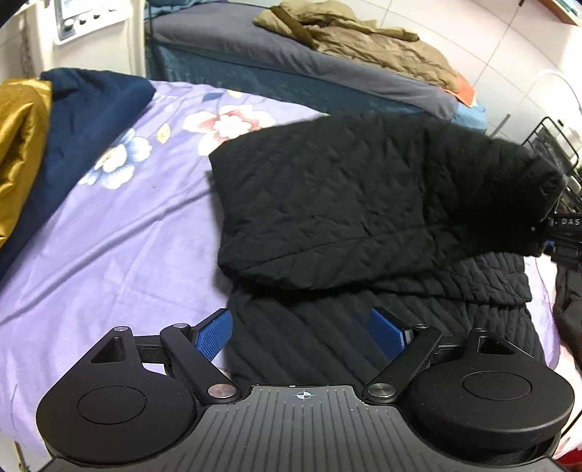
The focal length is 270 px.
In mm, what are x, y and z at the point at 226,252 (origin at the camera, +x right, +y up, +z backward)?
(-70, -6, -255)

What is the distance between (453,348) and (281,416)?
0.068 metres

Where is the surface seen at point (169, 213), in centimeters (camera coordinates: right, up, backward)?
(-16.2, 4.1, -31.2)

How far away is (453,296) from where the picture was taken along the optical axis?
301mm

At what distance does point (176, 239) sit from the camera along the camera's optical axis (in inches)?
11.64

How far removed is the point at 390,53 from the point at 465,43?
0.672 metres

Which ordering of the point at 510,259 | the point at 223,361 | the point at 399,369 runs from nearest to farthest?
the point at 399,369, the point at 223,361, the point at 510,259

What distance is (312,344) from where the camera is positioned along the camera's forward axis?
247mm

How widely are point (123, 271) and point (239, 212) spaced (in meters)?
0.148

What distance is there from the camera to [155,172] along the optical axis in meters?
0.336

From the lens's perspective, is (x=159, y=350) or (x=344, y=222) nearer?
(x=159, y=350)

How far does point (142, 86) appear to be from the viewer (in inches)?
14.92

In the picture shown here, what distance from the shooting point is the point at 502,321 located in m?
0.295

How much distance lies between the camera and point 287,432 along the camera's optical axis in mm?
48

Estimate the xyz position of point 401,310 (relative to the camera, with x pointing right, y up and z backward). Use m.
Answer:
(0.111, -0.070, -0.279)

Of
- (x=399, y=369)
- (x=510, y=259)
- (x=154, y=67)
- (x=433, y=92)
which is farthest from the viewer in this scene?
(x=154, y=67)

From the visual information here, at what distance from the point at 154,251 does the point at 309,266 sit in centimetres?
17.8

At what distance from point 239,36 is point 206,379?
1153 millimetres

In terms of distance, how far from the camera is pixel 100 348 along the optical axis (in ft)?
0.240

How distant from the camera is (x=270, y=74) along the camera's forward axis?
2.857 ft

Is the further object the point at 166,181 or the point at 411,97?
the point at 411,97

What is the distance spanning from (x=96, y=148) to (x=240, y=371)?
396mm

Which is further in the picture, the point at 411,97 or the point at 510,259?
the point at 411,97
